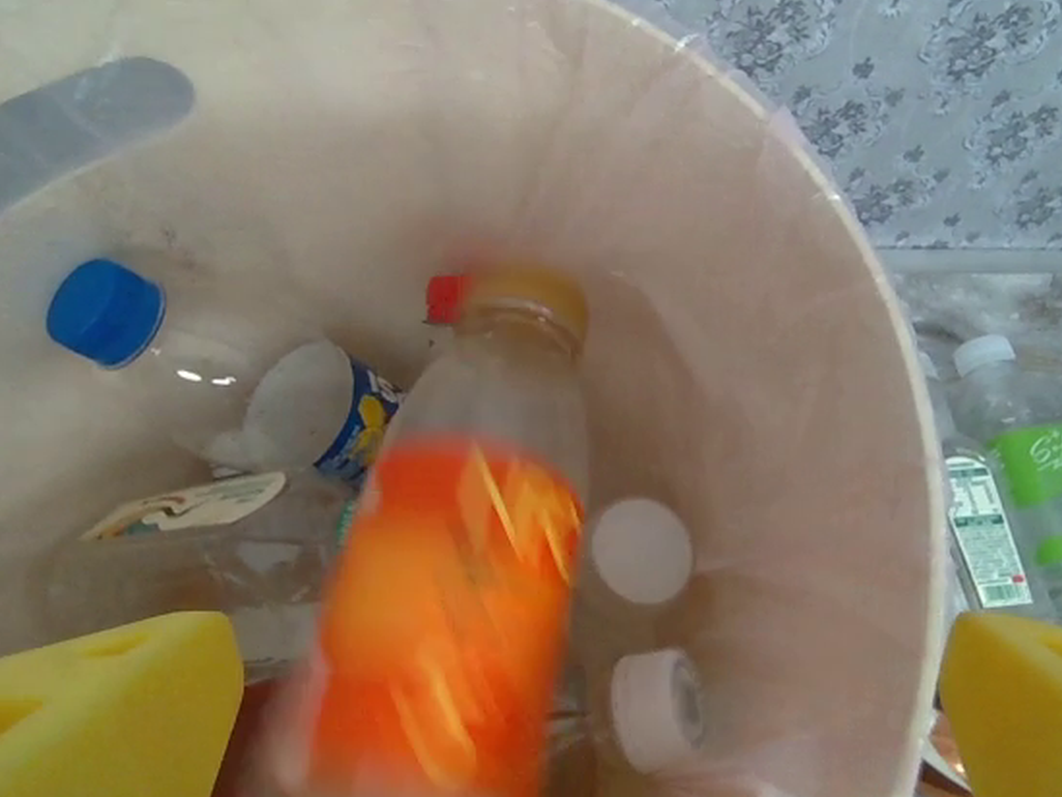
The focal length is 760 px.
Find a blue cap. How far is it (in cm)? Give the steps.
Location: (107, 312)
Endpoints: (58, 288), (153, 336)
Apparent span = √((153 − 58)² + (336 − 288)²) = 106 px
Actual span ≈ 3.2 cm
Distance from the camera = focal length × actual span ÷ apparent span = 760 × 3.2 ÷ 106 = 22.9 cm
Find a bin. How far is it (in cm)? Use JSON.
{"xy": [325, 118], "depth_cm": 23.9}
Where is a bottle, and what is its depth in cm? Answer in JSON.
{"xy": [244, 383], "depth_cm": 31.7}
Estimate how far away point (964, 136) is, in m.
0.451
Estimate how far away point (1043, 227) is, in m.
0.537
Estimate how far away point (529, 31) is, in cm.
20.3
